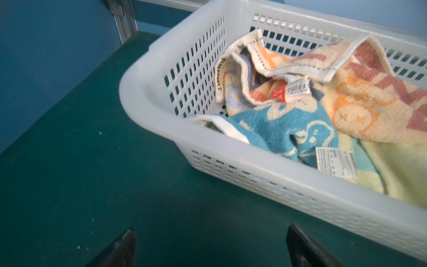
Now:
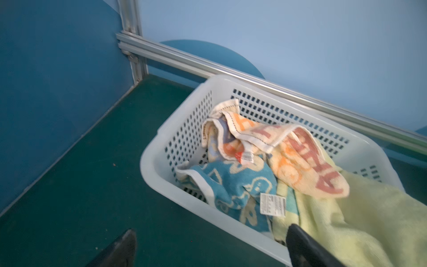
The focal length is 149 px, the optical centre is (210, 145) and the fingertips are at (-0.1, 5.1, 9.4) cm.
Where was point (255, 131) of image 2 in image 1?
[298, 59]
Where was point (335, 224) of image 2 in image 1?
out of view
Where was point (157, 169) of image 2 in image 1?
[151, 98]
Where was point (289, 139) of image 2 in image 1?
[351, 65]
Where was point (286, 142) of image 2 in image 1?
[347, 69]
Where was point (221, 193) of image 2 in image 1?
[261, 146]
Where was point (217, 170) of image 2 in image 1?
[246, 123]
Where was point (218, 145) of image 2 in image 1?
[242, 88]
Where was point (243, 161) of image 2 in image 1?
[289, 97]
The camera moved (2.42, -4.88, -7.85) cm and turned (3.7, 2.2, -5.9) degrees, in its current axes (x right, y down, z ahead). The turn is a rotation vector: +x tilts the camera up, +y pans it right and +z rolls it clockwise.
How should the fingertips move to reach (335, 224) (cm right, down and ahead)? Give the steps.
Match in image 1: out of view, so can't triangulate
Estimated depth ≈ 21.1 cm
Right of the camera ≈ 17.7 cm
Down from the camera ≈ 10.3 cm
From the fingertips = (right, down, depth) - fingertips = (17.7, 10.3, 21.1) - (-0.1, 5.1, 9.4) = (17.8, 5.2, 11.7) cm
Between the fingers? no
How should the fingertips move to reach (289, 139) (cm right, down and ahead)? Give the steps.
Match in image 1: (351, 65)
Lens distortion: small
With the camera's turn undone = (351, 65) rotated by (-3.7, -2.2, 5.9) degrees = (343, 93)
Disparity in x = 343 - 289 = 54 px
Pixels from centre = 343 - 210 = 133 px
Depth = (focal length * move right - pixels from centre * move ahead) / disparity = (149 * 2.42 - 133 * (-7.85)) / 54 = (360.58 - (-1044.05)) / 54 = 1404.63 / 54 = 26.0 cm
Right of the camera = (x - centre x) * depth / focal length = (289 - 210) * 26.0 / 149 = 13.8 cm
Down from the camera = (y - centre y) * depth / focal length = (139 - 145) * 26.0 / 149 = -1.0 cm
From the fingertips = (right, down, depth) - fingertips = (13.8, -1.0, 26.0) - (-0.1, 5.1, 9.4) = (13.9, -6.1, 16.6) cm
Between the fingers? no
